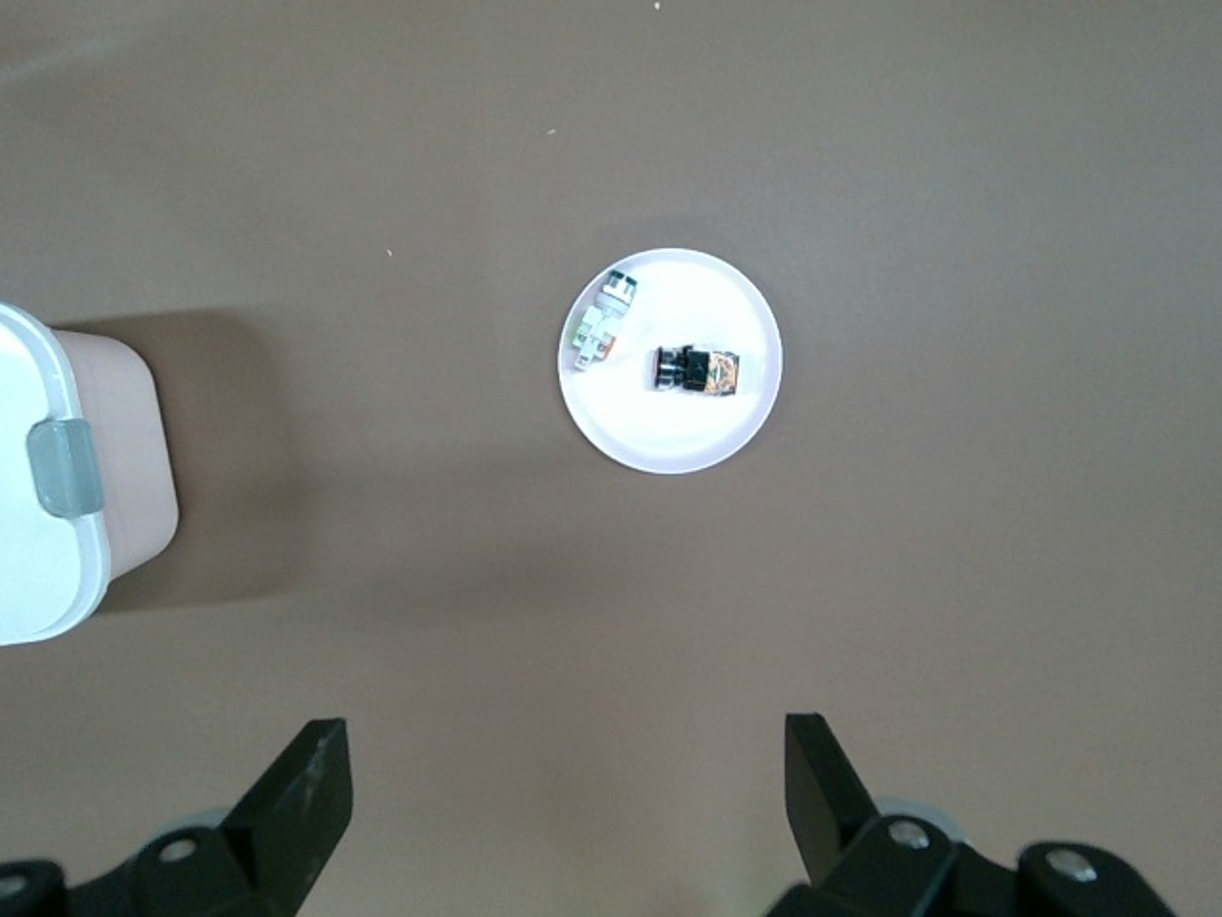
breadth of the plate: 186 millimetres
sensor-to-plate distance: 617 millimetres
